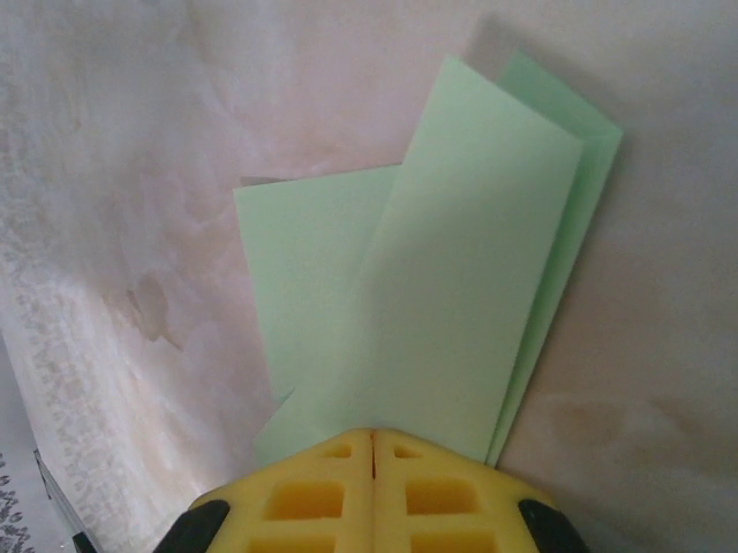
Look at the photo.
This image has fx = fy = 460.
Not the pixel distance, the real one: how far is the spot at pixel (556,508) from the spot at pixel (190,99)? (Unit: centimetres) about 11.4 cm
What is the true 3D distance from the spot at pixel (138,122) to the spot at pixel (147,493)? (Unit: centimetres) about 20.4 cm
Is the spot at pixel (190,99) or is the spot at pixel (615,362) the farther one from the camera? the spot at pixel (190,99)
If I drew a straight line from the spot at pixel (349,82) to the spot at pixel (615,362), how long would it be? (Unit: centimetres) about 5.8 cm
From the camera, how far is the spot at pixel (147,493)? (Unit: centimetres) about 24.5 cm
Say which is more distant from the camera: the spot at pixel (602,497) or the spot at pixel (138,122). the spot at pixel (138,122)
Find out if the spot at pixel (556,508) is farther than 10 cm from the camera no
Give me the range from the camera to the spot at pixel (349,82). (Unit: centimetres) about 7.5 cm
